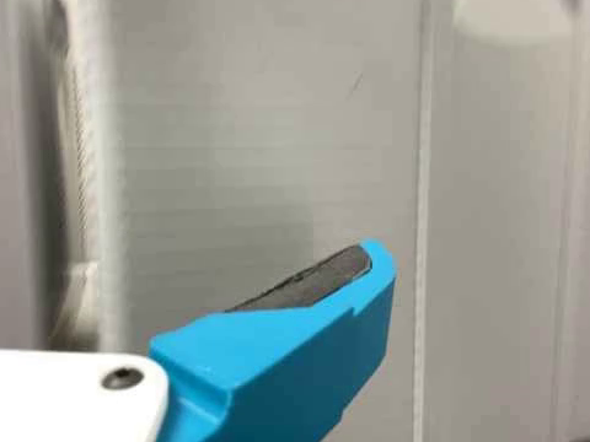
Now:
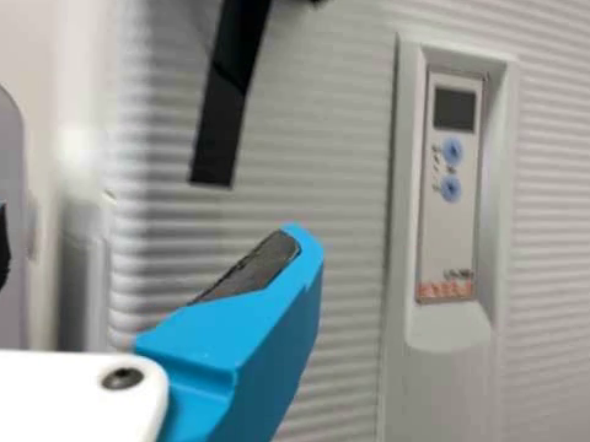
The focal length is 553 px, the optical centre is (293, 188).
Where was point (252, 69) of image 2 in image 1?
out of view
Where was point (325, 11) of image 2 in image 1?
out of view
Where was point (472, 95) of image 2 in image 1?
out of view
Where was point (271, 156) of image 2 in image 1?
out of view
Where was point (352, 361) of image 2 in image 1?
[384, 39]
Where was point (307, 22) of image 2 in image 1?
out of view
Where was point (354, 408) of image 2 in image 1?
[388, 99]
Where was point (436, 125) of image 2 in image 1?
out of view
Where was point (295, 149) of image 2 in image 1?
out of view
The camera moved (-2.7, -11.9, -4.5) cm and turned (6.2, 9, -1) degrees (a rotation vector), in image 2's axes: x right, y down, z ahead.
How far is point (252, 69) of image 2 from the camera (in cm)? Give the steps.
In image 1: out of view, so can't triangulate
Depth by eye ≈ 24.0 cm
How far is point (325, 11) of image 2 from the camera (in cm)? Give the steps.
In image 1: out of view, so can't triangulate
Depth by eye ≈ 25.7 cm
